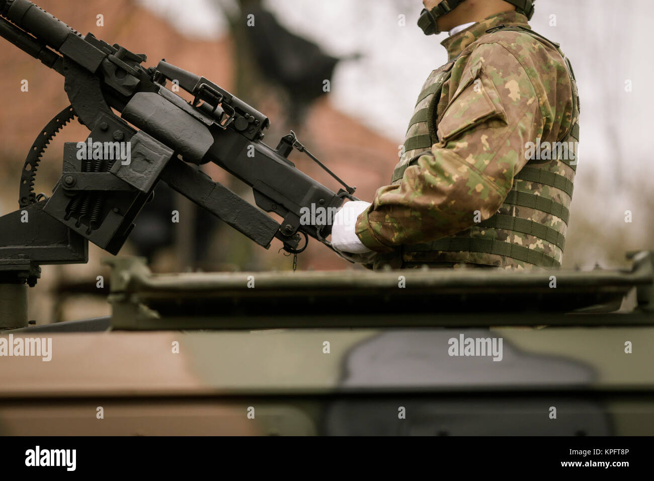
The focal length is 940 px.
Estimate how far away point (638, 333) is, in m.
1.52
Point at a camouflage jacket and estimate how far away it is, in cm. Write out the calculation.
Location: (482, 155)
Edges: (429, 261), (537, 37)
Size in the image = sqrt((537 - 429)^2 + (261 - 37)^2) = 249 px
Actual size ≈ 48.1 cm
Distance from the camera = focal length * actual size / size in the image = 940 * 48.1 / 249 = 181.6 cm
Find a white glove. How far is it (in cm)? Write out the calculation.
Location: (348, 228)
Edges: (346, 251), (350, 201)
Size in the image = sqrt((350 - 346)^2 + (251 - 201)^2) = 50 px
Actual size ≈ 10.7 cm
Distance from the camera = focal length * actual size / size in the image = 940 * 10.7 / 50 = 201.2 cm
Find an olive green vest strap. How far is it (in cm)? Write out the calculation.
Location: (487, 250)
Edges: (406, 246), (559, 263)
Size in the image = sqrt((559 - 406)^2 + (263 - 246)^2) = 154 px
Actual size ≈ 31.3 cm
Distance from the camera = focal length * actual size / size in the image = 940 * 31.3 / 154 = 191.1 cm
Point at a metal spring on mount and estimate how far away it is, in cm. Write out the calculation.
Location: (100, 195)
Edges: (89, 230), (103, 161)
Size in the image = sqrt((103 - 89)^2 + (230 - 161)^2) = 70 px
Actual size ≈ 15.3 cm
Distance from the camera = focal length * actual size / size in the image = 940 * 15.3 / 70 = 205.5 cm
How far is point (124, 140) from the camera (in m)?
2.03
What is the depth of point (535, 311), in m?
1.58
